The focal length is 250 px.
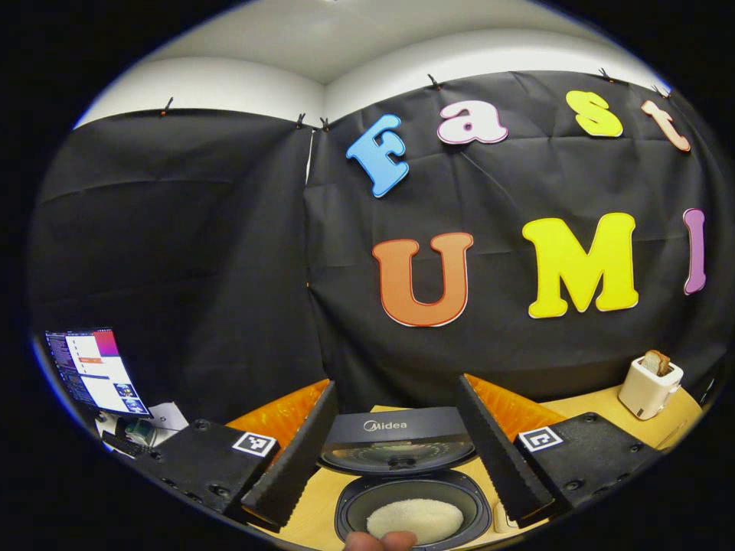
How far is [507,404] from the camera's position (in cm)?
9.1

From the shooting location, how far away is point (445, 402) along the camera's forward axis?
644 millimetres

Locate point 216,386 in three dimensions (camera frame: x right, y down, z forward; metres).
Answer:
(-0.535, 0.420, 0.640)

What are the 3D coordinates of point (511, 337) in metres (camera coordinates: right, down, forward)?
(0.375, 0.188, 0.546)

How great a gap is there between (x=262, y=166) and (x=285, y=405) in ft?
3.020

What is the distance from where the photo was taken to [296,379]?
0.808 metres

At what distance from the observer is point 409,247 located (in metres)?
0.718

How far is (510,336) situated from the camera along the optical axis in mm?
548

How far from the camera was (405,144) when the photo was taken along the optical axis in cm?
69.0

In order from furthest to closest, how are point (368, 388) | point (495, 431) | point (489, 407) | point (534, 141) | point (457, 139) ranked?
point (368, 388) > point (457, 139) > point (534, 141) > point (489, 407) > point (495, 431)

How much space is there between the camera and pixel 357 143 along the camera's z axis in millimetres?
787

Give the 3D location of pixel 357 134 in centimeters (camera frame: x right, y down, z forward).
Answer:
(-5.8, -61.1, 79.1)

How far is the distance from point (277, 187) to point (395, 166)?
0.439 metres

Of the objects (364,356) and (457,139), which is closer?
(457,139)

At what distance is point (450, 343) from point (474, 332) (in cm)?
7.6

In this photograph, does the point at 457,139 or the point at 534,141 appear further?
the point at 457,139

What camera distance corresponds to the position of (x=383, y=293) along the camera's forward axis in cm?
75.1

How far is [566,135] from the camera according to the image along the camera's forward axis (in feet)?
1.249

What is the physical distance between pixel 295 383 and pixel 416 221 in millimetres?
768

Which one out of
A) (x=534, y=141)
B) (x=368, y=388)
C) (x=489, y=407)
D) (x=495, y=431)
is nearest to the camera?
(x=495, y=431)

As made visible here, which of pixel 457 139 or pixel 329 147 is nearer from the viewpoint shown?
pixel 457 139

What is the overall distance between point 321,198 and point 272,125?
438 millimetres

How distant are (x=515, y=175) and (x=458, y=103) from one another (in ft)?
1.162
